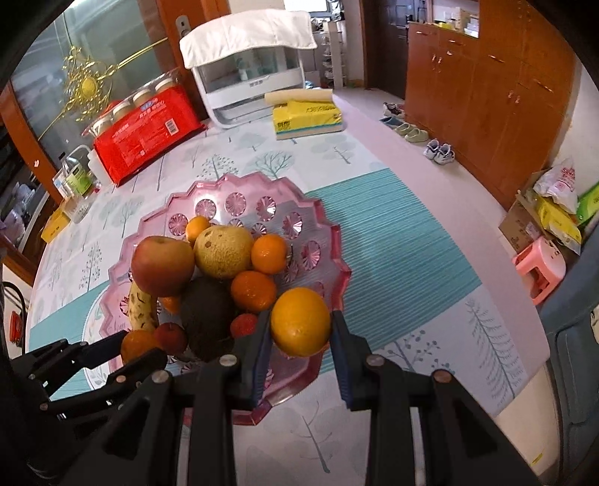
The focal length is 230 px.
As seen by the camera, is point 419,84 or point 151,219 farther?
point 419,84

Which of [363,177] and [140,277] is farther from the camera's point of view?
[363,177]

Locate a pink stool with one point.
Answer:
(539,269)

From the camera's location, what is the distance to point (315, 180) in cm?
33.6

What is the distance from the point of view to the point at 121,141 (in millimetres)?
389

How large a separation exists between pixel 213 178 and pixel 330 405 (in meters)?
0.39

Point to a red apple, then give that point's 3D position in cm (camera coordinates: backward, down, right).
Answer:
(163, 265), at (-17.8, 0.8, -12.2)

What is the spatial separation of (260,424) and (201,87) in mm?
606

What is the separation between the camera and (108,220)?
0.39m

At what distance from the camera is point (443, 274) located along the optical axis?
0.23 m

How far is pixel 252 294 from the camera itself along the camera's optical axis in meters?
0.20

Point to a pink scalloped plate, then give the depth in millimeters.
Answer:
(337,239), 190 millimeters

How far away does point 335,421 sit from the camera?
170 millimetres

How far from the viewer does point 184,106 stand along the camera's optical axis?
0.45m

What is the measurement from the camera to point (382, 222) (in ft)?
0.91

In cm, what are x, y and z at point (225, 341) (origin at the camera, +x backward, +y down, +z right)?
(-19.0, 7.7, -6.8)

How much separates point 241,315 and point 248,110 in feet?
1.62

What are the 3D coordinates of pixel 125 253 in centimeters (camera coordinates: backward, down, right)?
(-22.7, -0.5, -21.9)

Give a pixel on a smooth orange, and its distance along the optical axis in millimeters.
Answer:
[300,322], 101 millimeters

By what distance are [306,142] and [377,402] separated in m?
0.43

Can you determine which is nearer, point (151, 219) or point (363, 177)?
point (151, 219)
